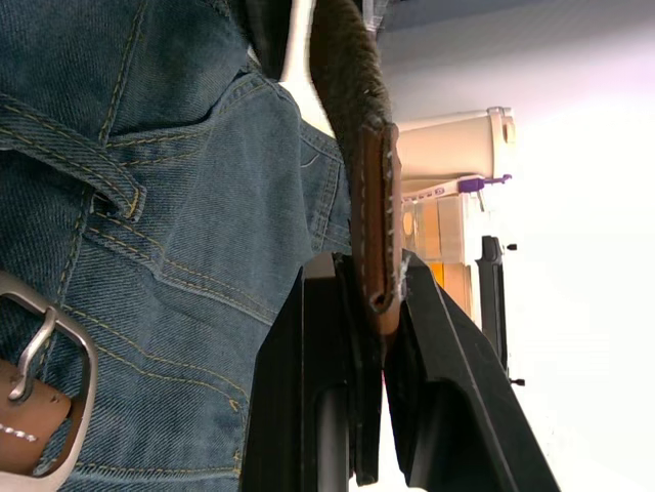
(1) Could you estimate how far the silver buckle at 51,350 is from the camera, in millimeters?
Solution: 113 millimeters
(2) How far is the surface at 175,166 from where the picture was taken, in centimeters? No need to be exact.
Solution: 16 centimeters
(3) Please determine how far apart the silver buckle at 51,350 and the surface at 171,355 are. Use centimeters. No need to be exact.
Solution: 5 centimeters
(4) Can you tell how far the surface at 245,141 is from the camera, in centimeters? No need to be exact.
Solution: 22 centimeters
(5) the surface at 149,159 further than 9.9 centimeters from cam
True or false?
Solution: true
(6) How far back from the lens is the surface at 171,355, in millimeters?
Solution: 157 millimeters
